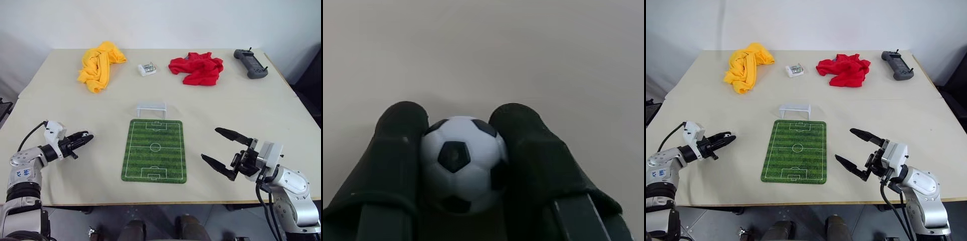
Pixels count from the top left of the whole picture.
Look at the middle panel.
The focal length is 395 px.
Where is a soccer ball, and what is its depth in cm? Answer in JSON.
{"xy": [460, 162], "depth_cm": 7.6}
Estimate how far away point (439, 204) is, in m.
0.078
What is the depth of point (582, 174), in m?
0.067
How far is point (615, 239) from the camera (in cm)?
5.9
